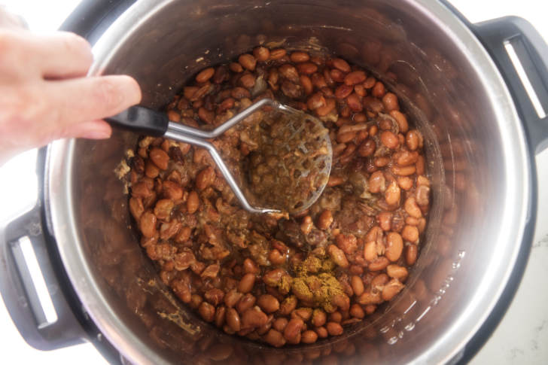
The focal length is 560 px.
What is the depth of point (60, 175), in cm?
34.2
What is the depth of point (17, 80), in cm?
27.0
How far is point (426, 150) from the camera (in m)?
0.478
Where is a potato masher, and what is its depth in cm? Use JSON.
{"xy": [200, 139], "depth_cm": 40.4}
